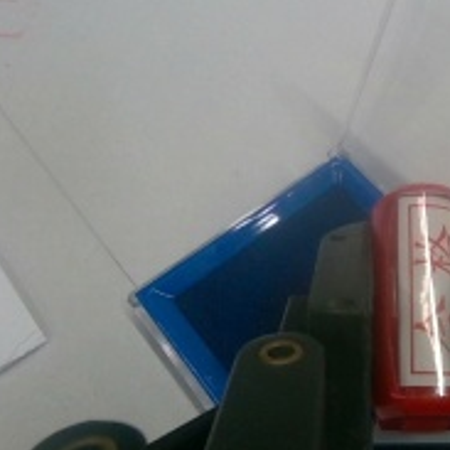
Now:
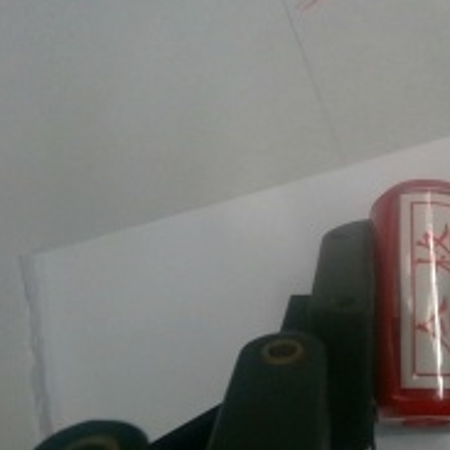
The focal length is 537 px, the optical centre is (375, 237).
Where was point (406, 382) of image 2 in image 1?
moved
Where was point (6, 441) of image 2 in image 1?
out of view
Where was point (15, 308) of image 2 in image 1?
out of view
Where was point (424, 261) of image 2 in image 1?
moved
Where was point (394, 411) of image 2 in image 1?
on the gripper
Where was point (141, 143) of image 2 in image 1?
out of view
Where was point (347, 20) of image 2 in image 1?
out of view
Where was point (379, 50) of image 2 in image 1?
out of view
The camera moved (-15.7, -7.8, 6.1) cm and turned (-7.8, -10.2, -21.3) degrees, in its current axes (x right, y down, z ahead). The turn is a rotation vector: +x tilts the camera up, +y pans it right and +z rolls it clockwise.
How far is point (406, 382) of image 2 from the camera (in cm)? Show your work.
Same point in image 1: it moved, so can't triangulate
Depth ≈ 8.6 cm
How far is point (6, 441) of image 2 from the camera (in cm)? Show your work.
Same point in image 1: out of view, so can't triangulate
Depth ≈ 12.3 cm
